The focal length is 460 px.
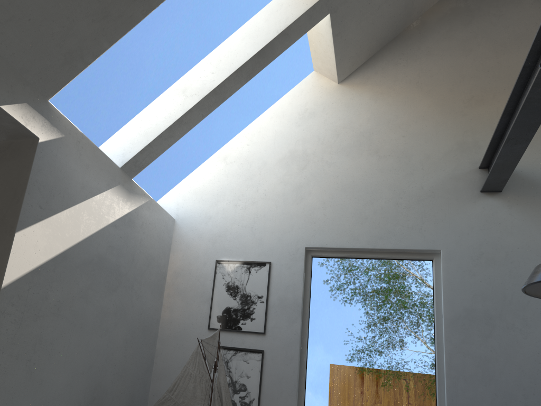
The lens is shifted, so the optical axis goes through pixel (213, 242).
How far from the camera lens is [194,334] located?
3750 millimetres

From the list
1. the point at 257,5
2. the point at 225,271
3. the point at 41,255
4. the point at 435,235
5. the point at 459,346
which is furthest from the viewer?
the point at 257,5

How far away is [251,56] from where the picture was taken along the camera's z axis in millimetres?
3211

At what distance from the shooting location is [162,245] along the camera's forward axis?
3914 millimetres

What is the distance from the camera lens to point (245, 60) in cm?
322

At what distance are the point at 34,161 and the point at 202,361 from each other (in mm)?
1685

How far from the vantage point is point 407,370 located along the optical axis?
3.27m

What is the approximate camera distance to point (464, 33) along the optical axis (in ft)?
12.6

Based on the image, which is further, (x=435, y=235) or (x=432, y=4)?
(x=432, y=4)

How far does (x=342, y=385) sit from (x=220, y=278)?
124 centimetres

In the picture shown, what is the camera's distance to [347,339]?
136 inches

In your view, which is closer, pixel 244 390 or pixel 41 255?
pixel 41 255

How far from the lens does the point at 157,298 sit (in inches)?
151

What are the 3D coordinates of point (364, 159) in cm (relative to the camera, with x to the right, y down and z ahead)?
(124, -68, 377)

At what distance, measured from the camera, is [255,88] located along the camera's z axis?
11.7 metres

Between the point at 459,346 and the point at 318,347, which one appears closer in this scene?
the point at 459,346

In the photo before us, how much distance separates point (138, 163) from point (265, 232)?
1.20 m

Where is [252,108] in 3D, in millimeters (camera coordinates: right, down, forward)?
(1044, -3465, 11973)

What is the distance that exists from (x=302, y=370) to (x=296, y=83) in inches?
379

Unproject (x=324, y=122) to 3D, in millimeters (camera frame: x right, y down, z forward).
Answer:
(972, -1033, 3994)

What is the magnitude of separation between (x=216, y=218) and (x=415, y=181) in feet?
5.33

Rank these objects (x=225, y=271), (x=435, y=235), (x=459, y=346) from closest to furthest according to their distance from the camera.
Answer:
(x=459, y=346)
(x=435, y=235)
(x=225, y=271)

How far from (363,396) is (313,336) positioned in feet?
1.78
